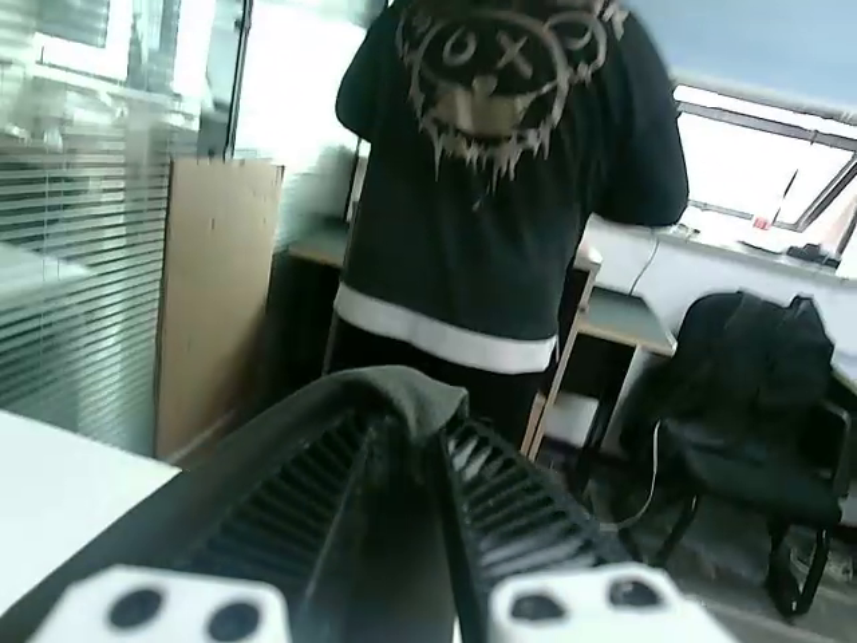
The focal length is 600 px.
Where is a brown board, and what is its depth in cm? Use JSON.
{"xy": [221, 215], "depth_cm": 152.0}
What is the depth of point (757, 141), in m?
1.813
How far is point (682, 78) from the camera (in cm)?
178.8
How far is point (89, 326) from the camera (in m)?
1.261
